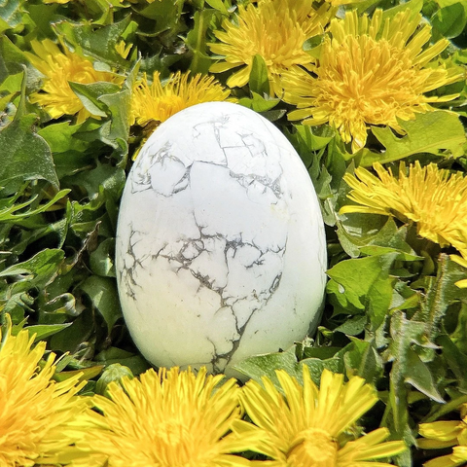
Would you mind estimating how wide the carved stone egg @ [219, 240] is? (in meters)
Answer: 0.047 metres
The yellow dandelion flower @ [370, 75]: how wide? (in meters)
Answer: 0.046 metres
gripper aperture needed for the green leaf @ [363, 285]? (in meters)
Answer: 0.017 metres
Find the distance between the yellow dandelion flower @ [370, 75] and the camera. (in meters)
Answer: 0.237 metres
